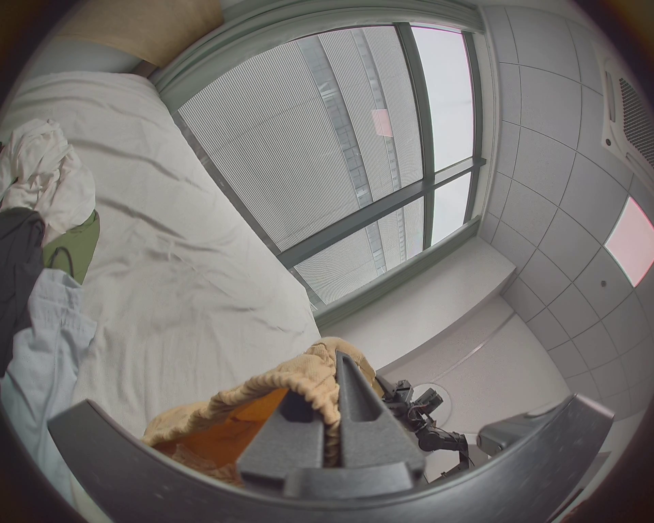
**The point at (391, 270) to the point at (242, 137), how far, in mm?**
about 1983 millimeters

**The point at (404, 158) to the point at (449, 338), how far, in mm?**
about 2503 millimeters

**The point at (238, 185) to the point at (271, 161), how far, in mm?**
about 278 millimeters

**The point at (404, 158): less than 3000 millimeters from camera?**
yes

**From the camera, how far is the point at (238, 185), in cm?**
about 108.4 centimeters

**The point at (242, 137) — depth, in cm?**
about 89.7 centimeters

